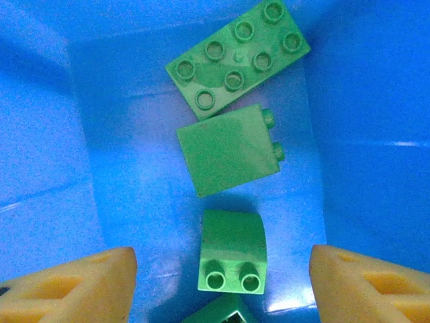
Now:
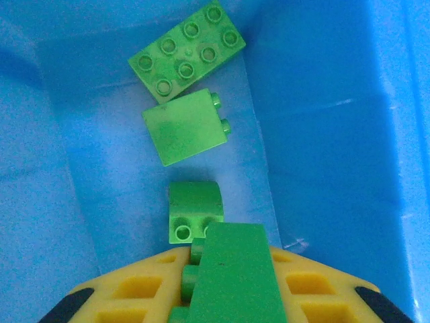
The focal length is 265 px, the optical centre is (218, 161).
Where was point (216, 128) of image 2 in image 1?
[265, 154]
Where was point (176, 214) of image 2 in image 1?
[209, 256]
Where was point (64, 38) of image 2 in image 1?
[98, 39]
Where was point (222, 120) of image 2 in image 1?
[274, 144]
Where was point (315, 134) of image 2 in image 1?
[413, 178]
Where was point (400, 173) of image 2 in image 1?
out of view
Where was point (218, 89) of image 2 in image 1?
[271, 104]
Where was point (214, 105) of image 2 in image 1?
[265, 124]
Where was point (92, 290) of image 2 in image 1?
on the gripper
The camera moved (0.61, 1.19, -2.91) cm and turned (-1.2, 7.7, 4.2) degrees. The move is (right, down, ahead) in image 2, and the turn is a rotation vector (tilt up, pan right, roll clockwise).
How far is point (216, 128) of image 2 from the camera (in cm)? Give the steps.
In image 1: (265, 154)
Lens distortion: small
Without the rotation = (265, 154) rotated by (1.2, -7.7, -4.2) degrees = (228, 146)
Shift in y = 146 − 128 = 18 px
Pixels from centre = 146 − 161 = -15 px
Depth = (focal length × move down − pixels from centre × move ahead) ÷ shift = (265 × 1.19 − (-15) × (-2.91)) ÷ 18 = (315.35 − 43.65) ÷ 18 = 271.7 ÷ 18 = 15.1 cm
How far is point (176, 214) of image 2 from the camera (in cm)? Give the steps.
In image 1: (209, 256)
Lens distortion: small
Without the rotation = (209, 256) rotated by (1.2, -7.7, -4.2) degrees = (180, 253)
Shift in y = 253 − 214 = 39 px
Pixels from centre = 253 − 161 = 92 px
Depth = (focal length × move down − pixels from centre × move ahead) ÷ shift = (265 × 1.19 − 92 × (-2.91)) ÷ 39 = (315.35 − (-267.72)) ÷ 39 = 583.07 ÷ 39 = 15.0 cm
